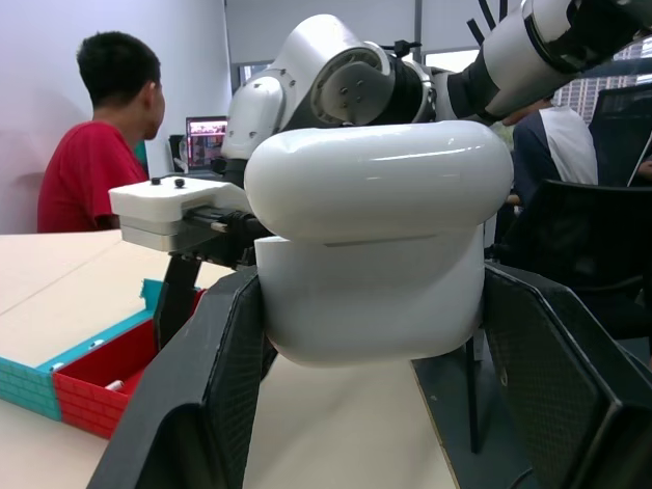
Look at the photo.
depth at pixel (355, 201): 7.4 centimetres
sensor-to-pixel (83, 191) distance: 86.8 centimetres
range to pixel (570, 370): 6.2 centimetres
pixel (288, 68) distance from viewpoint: 26.1 centimetres
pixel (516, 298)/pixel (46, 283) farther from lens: pixel (46, 283)
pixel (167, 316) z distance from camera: 24.3 centimetres
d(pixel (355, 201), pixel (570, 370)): 4.4 centimetres
